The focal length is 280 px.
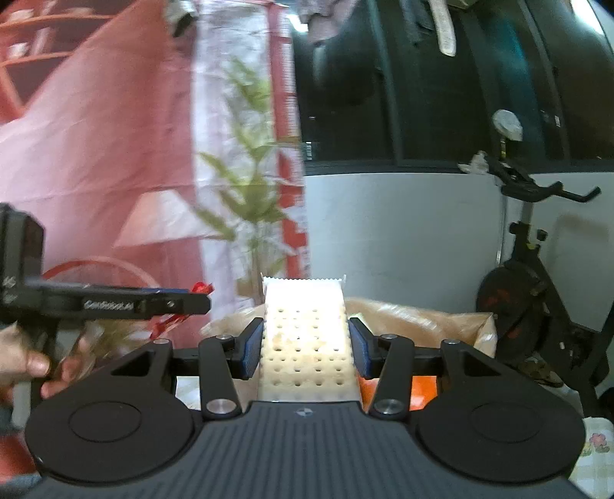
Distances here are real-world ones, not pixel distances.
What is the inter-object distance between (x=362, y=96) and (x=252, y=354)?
156.9 centimetres

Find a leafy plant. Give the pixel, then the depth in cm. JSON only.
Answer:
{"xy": [250, 192], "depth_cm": 78.8}

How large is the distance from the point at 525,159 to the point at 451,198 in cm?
58.7

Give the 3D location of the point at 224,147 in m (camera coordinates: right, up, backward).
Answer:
(-0.215, 0.285, -0.715)

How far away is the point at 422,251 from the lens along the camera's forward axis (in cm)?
131.5

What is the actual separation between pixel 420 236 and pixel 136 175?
1.207 metres

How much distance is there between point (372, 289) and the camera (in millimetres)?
1310

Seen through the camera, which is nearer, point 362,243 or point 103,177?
point 103,177

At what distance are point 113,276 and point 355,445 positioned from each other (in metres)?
0.646

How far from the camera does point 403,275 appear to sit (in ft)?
4.328

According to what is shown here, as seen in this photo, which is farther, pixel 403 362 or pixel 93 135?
pixel 93 135

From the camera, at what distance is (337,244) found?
1258 mm

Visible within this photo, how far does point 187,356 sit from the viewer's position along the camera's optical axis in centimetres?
8.3

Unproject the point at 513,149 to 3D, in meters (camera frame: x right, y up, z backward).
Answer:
(1.213, 0.605, -1.253)

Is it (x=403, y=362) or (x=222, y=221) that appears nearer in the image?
(x=403, y=362)

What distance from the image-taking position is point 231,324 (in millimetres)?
352

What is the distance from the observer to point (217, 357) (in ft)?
0.259

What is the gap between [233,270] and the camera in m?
0.766
